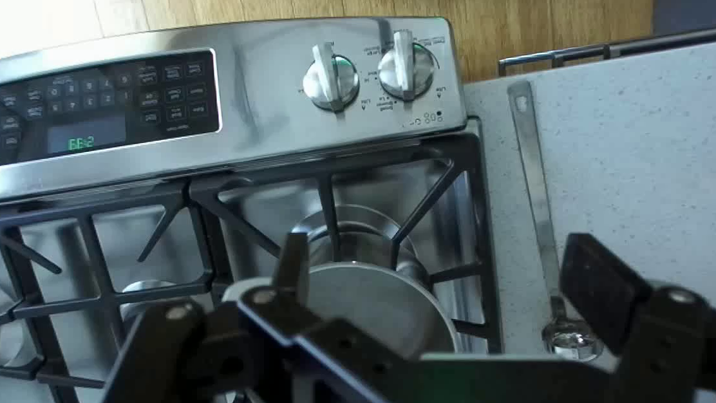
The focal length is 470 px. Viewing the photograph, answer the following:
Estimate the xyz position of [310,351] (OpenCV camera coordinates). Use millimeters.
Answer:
(-9, 28, 89)

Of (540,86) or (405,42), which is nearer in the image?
(405,42)

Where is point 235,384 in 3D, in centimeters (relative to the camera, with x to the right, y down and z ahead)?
(-3.0, 4.5, 11.5)

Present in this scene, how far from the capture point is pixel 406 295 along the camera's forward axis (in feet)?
1.353

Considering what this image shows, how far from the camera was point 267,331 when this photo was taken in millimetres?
103

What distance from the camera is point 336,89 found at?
0.414 meters

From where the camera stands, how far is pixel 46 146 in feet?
1.511

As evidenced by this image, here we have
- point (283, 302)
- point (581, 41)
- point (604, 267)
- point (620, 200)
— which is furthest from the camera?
point (581, 41)

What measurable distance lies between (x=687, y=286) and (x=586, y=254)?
1.465 ft

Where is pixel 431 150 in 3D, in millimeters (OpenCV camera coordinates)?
(66, -46, 430)

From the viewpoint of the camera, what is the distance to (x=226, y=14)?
4.261 ft

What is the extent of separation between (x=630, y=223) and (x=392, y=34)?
0.990 feet

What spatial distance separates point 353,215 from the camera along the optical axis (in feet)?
1.630

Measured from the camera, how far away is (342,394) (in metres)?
0.084

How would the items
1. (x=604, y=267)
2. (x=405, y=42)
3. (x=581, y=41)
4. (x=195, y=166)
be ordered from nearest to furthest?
(x=604, y=267), (x=405, y=42), (x=195, y=166), (x=581, y=41)

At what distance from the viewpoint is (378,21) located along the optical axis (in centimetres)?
43.9

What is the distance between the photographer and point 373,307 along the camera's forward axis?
45.2cm

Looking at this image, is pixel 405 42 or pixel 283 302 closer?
pixel 283 302

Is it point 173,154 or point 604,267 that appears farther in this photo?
point 173,154

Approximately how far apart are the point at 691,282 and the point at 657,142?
0.505ft

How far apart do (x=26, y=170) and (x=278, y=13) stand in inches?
38.31

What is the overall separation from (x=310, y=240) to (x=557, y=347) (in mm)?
266

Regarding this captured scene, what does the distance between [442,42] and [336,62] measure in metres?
0.101
